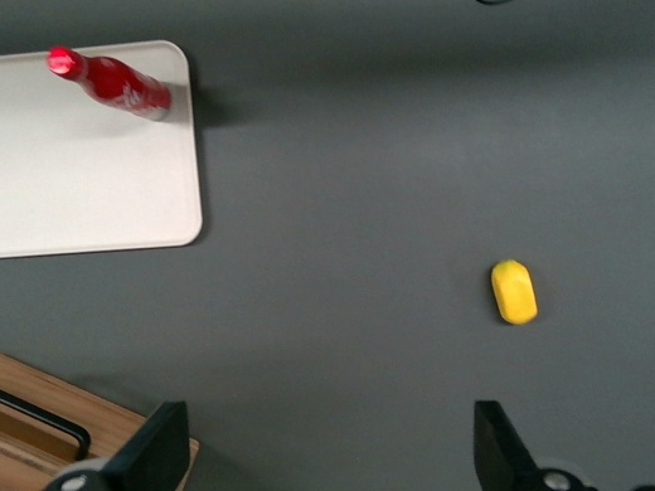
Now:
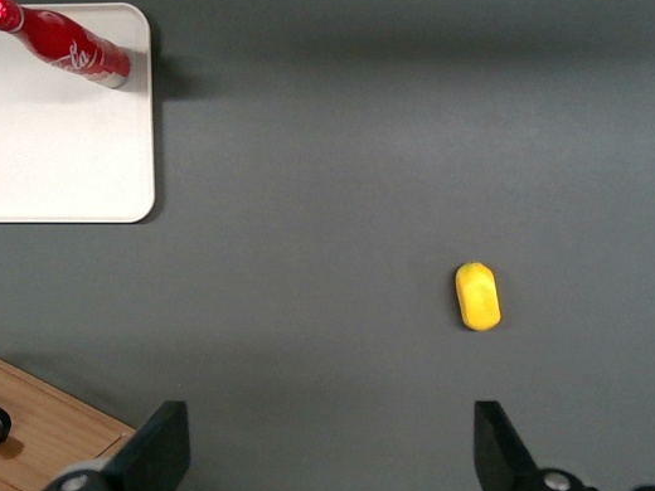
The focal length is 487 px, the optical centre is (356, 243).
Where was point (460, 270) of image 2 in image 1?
[495, 268]
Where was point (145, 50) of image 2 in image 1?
[185, 83]
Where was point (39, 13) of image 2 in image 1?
[97, 60]
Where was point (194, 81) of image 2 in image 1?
[232, 108]
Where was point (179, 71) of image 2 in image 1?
[217, 100]
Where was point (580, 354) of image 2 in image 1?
[614, 340]
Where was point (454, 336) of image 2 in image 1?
[493, 332]
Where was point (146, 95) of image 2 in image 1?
[188, 124]
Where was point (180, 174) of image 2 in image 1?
[224, 196]
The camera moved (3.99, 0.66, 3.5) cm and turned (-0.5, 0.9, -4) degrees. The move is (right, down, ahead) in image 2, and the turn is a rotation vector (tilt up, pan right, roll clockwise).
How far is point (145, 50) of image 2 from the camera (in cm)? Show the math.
Same point in image 1: (185, 83)
Lens distortion: small
Corrected for the turn = (185, 83) rotated by (0.5, -0.9, 4) degrees = (188, 65)
Shift in x = 188 - 145 = 43 px
Pixels from centre = 188 - 356 = -168 px
Depth = (focal length * move right - pixels from centre * move ahead) / shift = (487 * 3.99 - (-168) * 3.5) / 43 = (1943.13 - (-588)) / 43 = 2531.13 / 43 = 58.9 cm
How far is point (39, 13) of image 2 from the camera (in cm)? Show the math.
Same point in image 1: (97, 60)
Lens distortion: small
Corrected for the turn = (97, 60) rotated by (0.5, -0.9, 4) degrees = (100, 35)
Shift in x = 100 - 39 = 61 px
Pixels from centre = 100 - 356 = -256 px
Depth = (focal length * move right - pixels from centre * move ahead) / shift = (487 * 3.99 - (-256) * 3.5) / 61 = (1943.13 - (-896)) / 61 = 2839.13 / 61 = 46.5 cm
